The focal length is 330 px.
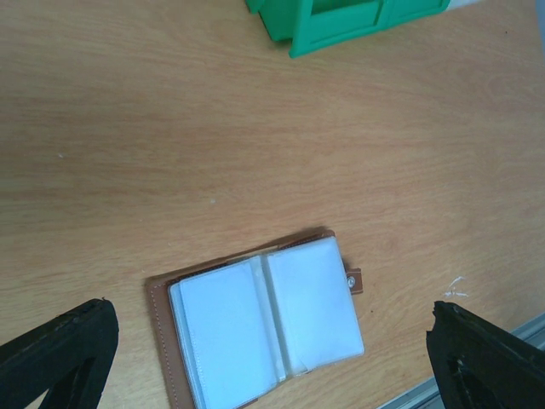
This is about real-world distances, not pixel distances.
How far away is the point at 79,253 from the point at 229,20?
0.207 meters

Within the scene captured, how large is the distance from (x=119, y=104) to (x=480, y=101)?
0.458 m

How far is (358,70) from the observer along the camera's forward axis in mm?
337

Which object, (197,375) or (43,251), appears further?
(197,375)

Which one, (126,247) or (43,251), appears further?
(126,247)

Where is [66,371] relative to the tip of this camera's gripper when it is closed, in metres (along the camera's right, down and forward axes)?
(-0.047, 0.004, -0.021)

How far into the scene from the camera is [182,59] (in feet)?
0.802

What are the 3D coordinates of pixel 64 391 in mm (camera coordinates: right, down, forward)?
(-50, 46, 80)

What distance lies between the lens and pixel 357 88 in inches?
13.11

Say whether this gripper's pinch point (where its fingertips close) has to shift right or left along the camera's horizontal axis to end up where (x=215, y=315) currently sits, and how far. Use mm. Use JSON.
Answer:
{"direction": "left", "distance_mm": 37}

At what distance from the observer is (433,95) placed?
39.7cm

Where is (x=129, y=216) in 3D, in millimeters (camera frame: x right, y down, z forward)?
(-90, 10, 214)

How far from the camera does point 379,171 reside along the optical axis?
0.334 metres

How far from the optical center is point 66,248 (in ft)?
0.638

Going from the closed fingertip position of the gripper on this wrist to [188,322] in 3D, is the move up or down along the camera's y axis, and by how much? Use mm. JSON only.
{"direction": "down", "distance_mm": 44}

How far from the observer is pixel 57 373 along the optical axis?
0.071m

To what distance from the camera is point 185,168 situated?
0.236 meters

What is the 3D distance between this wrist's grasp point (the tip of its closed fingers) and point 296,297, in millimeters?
162

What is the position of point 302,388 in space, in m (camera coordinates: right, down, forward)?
(0.026, 0.148, 0.262)

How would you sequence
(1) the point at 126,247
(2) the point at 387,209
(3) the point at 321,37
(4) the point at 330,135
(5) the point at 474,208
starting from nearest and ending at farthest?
(1) the point at 126,247
(3) the point at 321,37
(4) the point at 330,135
(2) the point at 387,209
(5) the point at 474,208

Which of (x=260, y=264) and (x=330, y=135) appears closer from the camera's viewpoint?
(x=260, y=264)

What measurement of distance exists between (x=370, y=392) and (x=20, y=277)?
0.938 feet

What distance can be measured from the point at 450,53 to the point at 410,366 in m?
0.381

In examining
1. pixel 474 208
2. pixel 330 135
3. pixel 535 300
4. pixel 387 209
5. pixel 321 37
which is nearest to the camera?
pixel 321 37

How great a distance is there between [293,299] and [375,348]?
0.115 m

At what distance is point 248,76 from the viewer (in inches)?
10.67

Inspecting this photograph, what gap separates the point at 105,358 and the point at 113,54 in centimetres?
20.1
